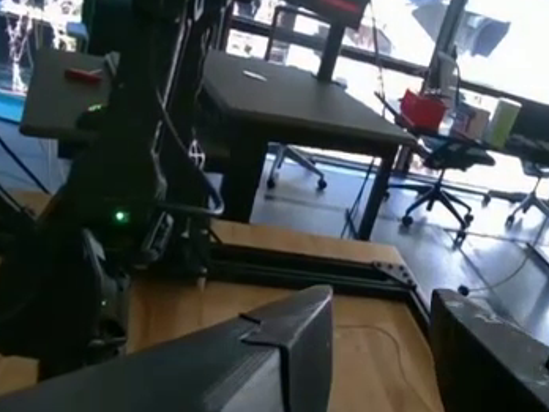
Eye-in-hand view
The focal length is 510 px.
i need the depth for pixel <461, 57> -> 348 cm.
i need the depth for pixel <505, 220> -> 354 cm.
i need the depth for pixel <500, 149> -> 229 cm.
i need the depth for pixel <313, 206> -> 291 cm.
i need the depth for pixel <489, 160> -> 298 cm.
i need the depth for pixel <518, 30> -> 343 cm.
